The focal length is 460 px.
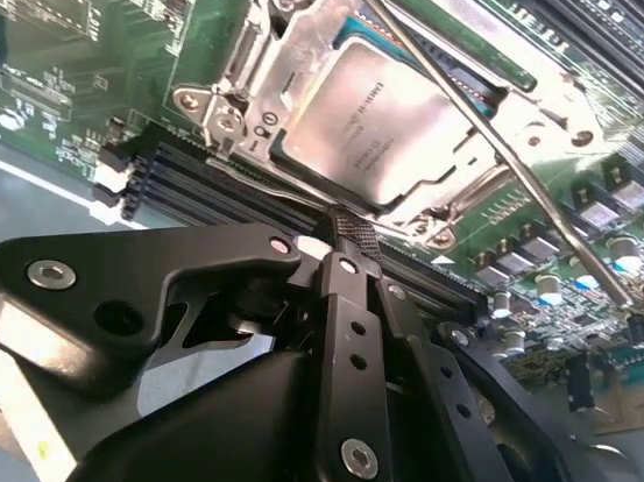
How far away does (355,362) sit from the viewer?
8.4 centimetres

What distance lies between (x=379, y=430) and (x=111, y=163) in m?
0.112

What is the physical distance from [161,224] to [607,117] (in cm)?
15.3

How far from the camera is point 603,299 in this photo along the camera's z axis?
6.72 inches

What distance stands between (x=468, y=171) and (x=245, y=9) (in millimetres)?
72

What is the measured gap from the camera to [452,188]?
136mm

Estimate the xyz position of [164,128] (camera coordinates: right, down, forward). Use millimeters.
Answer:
(-50, -36, 148)

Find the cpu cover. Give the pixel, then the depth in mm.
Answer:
(480,98), 112 mm

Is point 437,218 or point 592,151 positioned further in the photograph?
point 437,218

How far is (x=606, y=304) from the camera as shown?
172mm

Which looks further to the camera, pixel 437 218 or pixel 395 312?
pixel 437 218

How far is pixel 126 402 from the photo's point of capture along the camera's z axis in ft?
0.226

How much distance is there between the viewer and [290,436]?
6.9cm

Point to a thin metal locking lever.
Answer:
(503, 150)

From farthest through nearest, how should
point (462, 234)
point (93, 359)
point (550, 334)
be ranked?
point (550, 334)
point (462, 234)
point (93, 359)

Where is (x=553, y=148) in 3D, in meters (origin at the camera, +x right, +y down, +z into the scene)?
(0.061, -0.024, 0.121)

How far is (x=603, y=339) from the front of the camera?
0.190 m

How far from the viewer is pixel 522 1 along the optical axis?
0.097 m

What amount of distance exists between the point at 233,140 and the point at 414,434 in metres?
0.096
